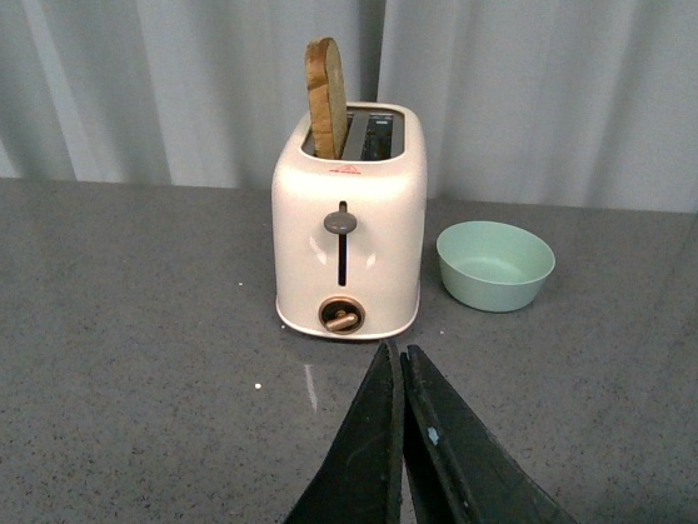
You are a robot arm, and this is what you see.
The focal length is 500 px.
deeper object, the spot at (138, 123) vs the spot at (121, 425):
spot at (138, 123)
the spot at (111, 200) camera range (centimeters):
69.9
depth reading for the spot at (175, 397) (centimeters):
39.6
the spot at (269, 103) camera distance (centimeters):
65.6
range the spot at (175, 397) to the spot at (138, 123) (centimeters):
45.2
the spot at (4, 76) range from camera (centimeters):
66.7
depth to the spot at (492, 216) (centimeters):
68.5
